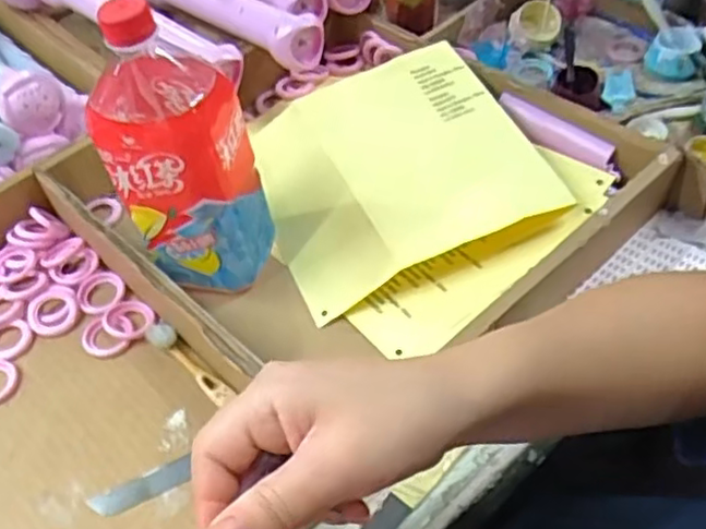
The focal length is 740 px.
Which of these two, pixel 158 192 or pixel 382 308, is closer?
pixel 158 192

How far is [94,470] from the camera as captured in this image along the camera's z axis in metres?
0.47

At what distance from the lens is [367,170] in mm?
576

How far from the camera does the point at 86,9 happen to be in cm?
71.7

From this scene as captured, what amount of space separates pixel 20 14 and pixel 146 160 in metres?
0.42

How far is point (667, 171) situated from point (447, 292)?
0.597ft

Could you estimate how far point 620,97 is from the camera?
658mm

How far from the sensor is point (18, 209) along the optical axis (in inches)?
23.55

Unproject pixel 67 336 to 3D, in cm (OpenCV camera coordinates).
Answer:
(-21.2, 5.3, 54.1)

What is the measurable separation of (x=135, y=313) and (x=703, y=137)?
473mm

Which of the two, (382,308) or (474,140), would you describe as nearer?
(382,308)

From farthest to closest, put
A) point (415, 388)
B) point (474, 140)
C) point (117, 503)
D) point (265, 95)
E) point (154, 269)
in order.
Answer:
point (265, 95), point (474, 140), point (154, 269), point (117, 503), point (415, 388)

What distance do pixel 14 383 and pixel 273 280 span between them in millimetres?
200

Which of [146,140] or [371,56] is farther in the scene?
[371,56]

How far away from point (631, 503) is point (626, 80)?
373mm

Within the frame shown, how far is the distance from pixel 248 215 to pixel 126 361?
13.6 centimetres

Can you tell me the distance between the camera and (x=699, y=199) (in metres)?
0.57

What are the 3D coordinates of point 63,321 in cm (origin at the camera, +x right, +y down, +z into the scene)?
(-21.8, 4.3, 55.2)

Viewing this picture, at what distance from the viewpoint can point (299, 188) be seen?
0.60 m

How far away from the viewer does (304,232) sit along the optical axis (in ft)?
1.90

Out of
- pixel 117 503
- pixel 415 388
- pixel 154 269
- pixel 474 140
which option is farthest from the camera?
pixel 474 140

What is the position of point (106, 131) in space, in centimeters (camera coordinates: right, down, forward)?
(-15.3, -8.3, 46.0)

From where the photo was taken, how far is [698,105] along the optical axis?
0.65m
